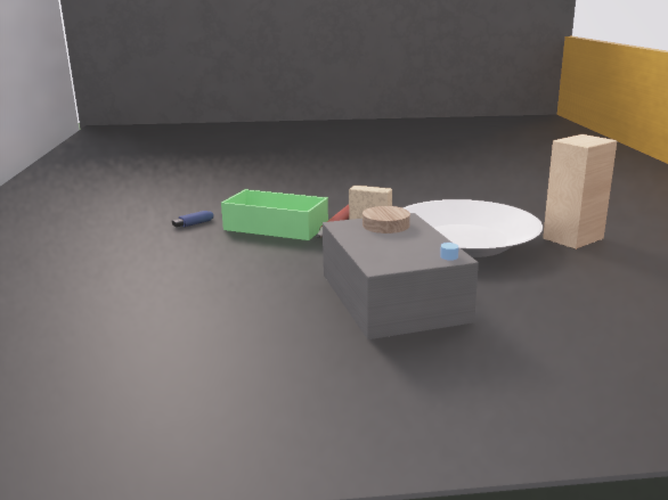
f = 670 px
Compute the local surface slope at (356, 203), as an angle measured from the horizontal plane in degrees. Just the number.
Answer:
90
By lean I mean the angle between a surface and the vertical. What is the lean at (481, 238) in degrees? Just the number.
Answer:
90
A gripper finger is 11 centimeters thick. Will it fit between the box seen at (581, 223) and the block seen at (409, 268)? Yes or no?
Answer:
Yes
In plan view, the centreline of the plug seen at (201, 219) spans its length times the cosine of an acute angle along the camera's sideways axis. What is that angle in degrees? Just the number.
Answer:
40
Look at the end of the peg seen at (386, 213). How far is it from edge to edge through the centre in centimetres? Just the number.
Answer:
4
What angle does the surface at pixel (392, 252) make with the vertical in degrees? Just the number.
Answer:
90
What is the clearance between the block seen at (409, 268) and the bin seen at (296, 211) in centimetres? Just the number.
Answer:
10
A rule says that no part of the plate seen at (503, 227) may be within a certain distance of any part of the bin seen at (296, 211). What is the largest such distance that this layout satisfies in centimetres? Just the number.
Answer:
8
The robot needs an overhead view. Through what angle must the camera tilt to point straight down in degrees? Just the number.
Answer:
69
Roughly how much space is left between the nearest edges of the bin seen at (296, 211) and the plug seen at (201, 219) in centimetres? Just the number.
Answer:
3
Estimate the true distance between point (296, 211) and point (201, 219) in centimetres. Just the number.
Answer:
13
